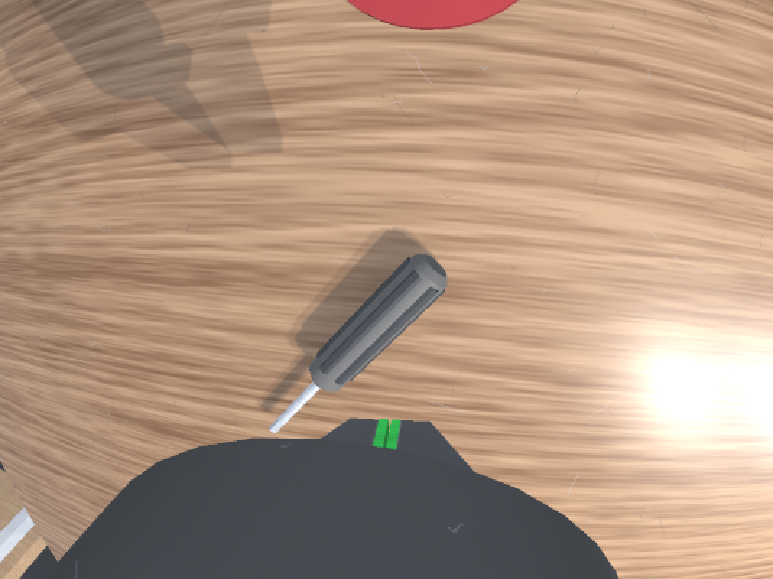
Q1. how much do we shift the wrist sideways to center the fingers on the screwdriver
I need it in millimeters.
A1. 14mm left

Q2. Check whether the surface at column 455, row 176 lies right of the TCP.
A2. yes

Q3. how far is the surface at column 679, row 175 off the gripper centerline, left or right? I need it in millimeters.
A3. 111mm right

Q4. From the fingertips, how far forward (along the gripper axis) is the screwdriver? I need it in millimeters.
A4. ~75mm

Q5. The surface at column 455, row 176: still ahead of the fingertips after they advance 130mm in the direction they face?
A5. no

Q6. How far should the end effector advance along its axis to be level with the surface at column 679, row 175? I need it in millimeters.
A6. ~73mm

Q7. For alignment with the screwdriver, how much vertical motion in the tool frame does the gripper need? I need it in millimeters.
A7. 4mm up

